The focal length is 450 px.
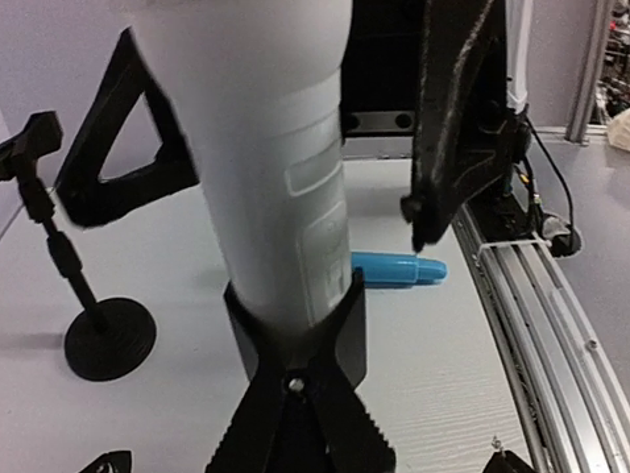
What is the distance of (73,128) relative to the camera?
2.319 ft

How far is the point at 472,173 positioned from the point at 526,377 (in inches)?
14.18

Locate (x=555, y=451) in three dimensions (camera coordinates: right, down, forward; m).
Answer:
(0.213, 0.187, 0.324)

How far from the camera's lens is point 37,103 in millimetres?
668

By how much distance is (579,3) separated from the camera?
0.602m

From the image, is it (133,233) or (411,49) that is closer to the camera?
(411,49)

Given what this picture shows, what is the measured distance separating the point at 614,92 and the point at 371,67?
2.989 m

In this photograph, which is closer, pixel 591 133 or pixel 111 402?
pixel 111 402

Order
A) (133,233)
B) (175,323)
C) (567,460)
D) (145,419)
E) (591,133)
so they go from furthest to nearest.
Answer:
(591,133) → (133,233) → (175,323) → (145,419) → (567,460)

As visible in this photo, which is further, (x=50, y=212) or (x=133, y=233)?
(x=133, y=233)

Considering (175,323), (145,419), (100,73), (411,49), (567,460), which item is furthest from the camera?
(100,73)

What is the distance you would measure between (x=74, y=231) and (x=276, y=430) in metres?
0.637

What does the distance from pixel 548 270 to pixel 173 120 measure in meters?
0.480

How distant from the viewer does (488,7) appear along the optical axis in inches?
3.84

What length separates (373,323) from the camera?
46.1 cm

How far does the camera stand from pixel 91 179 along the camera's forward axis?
0.117 m

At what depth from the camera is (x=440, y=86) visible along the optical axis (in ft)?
0.283

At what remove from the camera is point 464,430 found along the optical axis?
0.358 m

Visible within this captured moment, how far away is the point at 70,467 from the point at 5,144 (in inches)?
11.56

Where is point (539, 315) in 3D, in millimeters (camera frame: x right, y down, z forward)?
(243, 83, 437)

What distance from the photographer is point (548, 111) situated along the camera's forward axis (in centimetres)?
73.5

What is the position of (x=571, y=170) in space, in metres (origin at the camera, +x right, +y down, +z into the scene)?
(0.431, -0.114, 0.667)

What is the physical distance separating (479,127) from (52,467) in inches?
17.35
